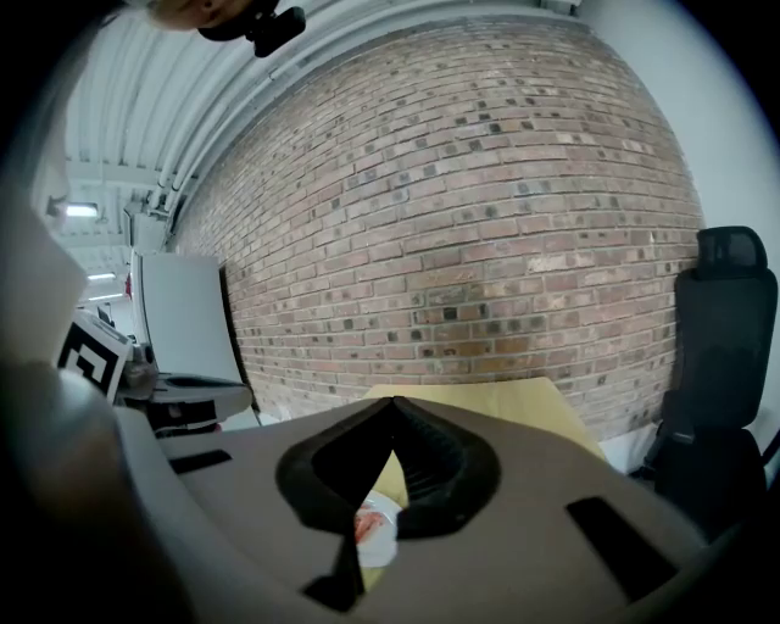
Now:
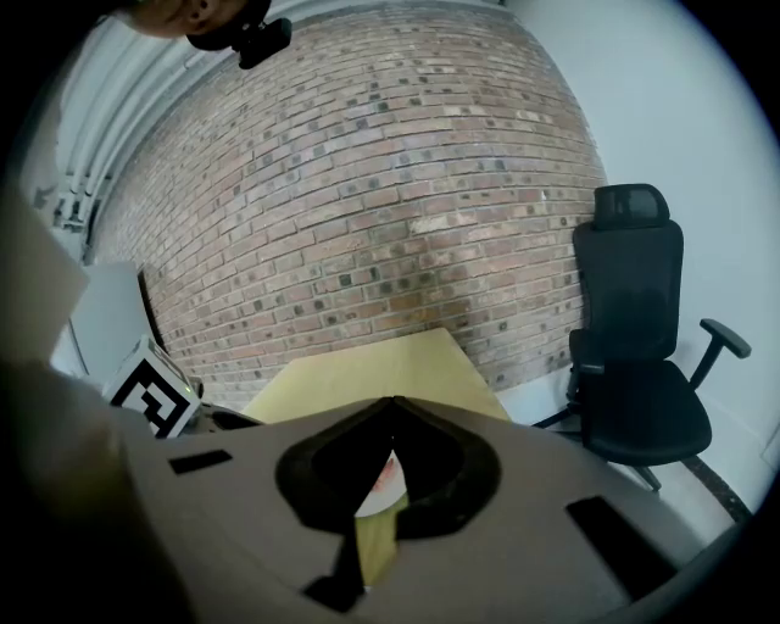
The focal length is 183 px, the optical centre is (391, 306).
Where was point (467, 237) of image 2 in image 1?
[583, 280]
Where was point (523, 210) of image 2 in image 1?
[634, 254]
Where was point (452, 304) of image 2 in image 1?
[559, 352]
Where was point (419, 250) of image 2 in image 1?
[535, 290]
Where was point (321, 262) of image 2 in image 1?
[425, 291]
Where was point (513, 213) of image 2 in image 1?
[626, 257]
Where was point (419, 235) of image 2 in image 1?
[537, 274]
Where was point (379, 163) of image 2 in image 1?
[497, 191]
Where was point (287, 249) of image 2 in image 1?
[389, 272]
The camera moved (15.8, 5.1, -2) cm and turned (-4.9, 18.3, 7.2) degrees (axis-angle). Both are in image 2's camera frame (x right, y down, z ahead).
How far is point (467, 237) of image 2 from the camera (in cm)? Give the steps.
In image 1: (583, 280)
Lens distortion: too large to triangulate
Estimated depth ≈ 57.4 cm
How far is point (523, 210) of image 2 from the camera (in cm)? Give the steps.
In image 1: (634, 254)
Lens distortion: too large to triangulate
Estimated depth ≈ 54.2 cm
